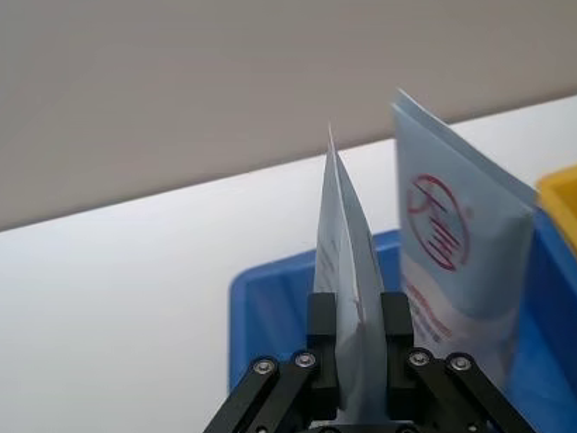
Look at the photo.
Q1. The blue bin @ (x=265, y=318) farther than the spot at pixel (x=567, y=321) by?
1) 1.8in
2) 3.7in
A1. 1) 1.8in

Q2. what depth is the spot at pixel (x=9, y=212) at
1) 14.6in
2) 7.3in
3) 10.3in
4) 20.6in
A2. 4) 20.6in

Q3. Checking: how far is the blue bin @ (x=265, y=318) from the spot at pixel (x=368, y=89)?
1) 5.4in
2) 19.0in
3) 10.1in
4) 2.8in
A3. 3) 10.1in

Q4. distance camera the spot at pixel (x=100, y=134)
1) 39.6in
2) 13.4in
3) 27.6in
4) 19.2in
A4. 4) 19.2in

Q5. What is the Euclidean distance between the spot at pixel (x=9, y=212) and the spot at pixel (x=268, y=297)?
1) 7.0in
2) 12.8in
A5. 2) 12.8in

